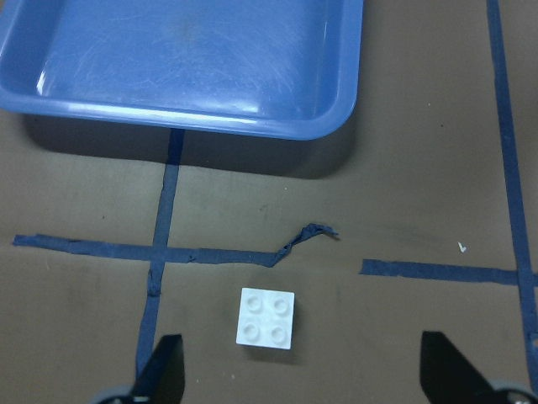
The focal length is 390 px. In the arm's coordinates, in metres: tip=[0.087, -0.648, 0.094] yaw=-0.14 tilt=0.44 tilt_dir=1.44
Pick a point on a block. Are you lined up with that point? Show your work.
Block: pixel (266, 310)
Where the gripper would land: (293, 341)
Gap right in the picture ≈ -0.016 m
Gap up in the picture ≈ 0.017 m
Picture right, in the arm's axes = (cos(yaw), sin(yaw)) = (cos(-0.14), sin(-0.14)) = (0.990, -0.140)
Picture up, in the arm's axes = (-sin(yaw), cos(yaw)) = (0.140, 0.990)
Move = gap right * picture right + gap up * picture up = -0.016 * (0.990, -0.140) + 0.017 * (0.140, 0.990) = (-0.013, 0.019) m
Target = tip + move = (0.087, -0.648) + (-0.013, 0.019) = (0.074, -0.629) m
Length of the move = sqrt((-0.013)^2 + 0.019^2) = 0.023 m
Lined up (within 0.02 m)? 0.023 >= 0.02, so no
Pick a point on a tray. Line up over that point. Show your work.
Tray: pixel (258, 67)
Where the gripper would land: (293, 341)
Gap right in the picture ≈ -0.020 m
Gap up in the picture ≈ 0.199 m
Picture right, in the arm's axes = (cos(yaw), sin(yaw)) = (cos(-0.14), sin(-0.14)) = (0.990, -0.140)
Picture up, in the arm's axes = (-sin(yaw), cos(yaw)) = (0.140, 0.990)
Move = gap right * picture right + gap up * picture up = -0.020 * (0.990, -0.140) + 0.199 * (0.140, 0.990) = (0.008, 0.200) m
Target = tip + move = (0.087, -0.648) + (0.008, 0.200) = (0.095, -0.448) m
Length of the move = sqrt(0.008^2 + 0.200^2) = 0.200 m
Lined up before the move (within 0.02 m)? 0.200 >= 0.02, so no
